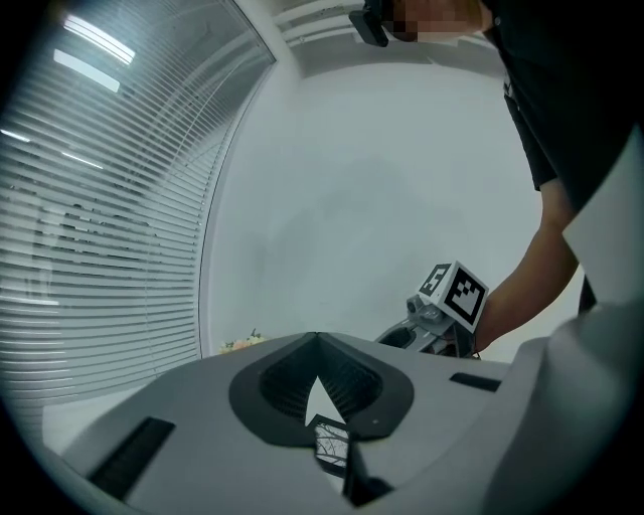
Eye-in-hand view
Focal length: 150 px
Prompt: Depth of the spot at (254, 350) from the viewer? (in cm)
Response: Looks like 7.6 cm.

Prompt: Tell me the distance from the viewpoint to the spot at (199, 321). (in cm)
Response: Looks like 38.7 cm.

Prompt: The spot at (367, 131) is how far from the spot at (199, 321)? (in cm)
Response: Roughly 102.9 cm.

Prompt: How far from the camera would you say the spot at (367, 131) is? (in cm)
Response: Roughly 58.3 cm from the viewpoint.

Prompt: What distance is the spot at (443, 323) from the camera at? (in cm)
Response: Looks like 14.0 cm.

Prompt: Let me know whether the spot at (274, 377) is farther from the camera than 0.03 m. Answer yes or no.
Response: Yes.

